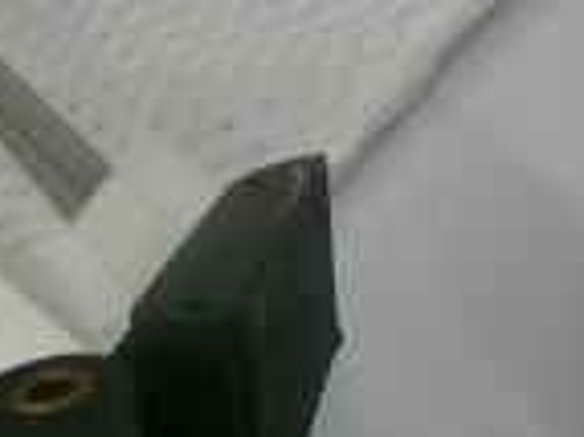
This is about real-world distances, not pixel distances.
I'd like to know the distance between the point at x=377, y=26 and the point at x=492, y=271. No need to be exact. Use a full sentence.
From the point at x=377, y=26 to the point at x=492, y=271 it is 55mm.
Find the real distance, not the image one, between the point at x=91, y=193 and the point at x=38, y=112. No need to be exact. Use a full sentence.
The distance of the point at x=91, y=193 from the point at x=38, y=112 is about 23mm.
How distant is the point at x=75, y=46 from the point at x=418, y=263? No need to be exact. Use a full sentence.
Measured in 3D, the distance from the point at x=418, y=263 to the point at x=75, y=46 is 86mm.
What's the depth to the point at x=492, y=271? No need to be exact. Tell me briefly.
Measured from the camera, the point at x=492, y=271 is 139mm away.
